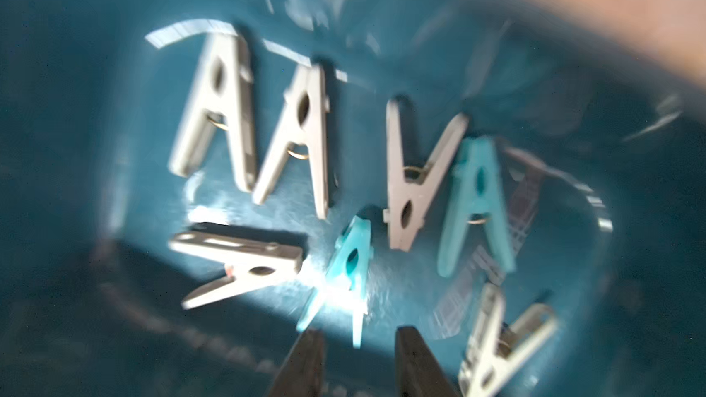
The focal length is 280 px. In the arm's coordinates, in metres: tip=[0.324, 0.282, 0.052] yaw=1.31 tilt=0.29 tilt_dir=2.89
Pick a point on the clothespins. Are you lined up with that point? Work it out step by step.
Clothespins: pixel (291, 137)
Going straight down, the gripper lands at: (355, 299)
Gap right in the picture: about -0.025 m
Gap up in the picture: about 0.068 m
Picture right, in the arm's axes = (cos(yaw), sin(yaw)) = (cos(1.31), sin(1.31)) = (0.258, 0.966)
Picture up, in the arm's axes = (-sin(yaw), cos(yaw)) = (-0.966, 0.258)
Move = gap right * picture right + gap up * picture up = -0.025 * (0.258, 0.966) + 0.068 * (-0.966, 0.258) = (-0.072, -0.007) m
Target = tip + move = (0.324, 0.282) + (-0.072, -0.007) = (0.252, 0.275) m
Distance to move = sqrt((-0.072)^2 + (-0.007)^2) = 0.072 m
Lined up (within 0.02 m)? 0.072 >= 0.02, so no
